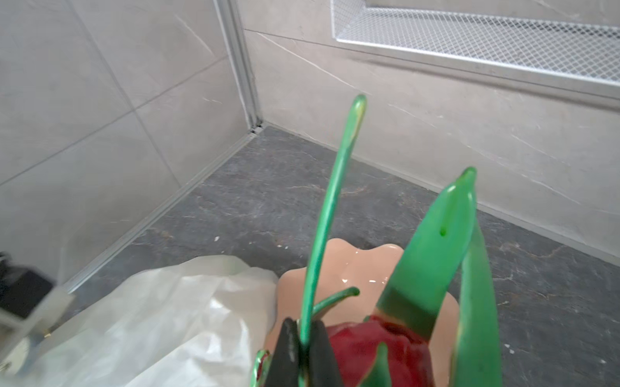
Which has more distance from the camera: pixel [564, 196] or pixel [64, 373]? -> pixel [564, 196]
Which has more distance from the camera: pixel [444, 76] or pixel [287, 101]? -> pixel [287, 101]
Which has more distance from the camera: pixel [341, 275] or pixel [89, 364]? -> pixel [341, 275]
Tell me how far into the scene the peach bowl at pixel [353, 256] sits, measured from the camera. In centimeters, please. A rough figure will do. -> 41 cm
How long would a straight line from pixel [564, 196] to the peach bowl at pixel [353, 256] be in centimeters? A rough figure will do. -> 36 cm
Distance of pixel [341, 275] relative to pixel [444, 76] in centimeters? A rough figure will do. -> 35 cm
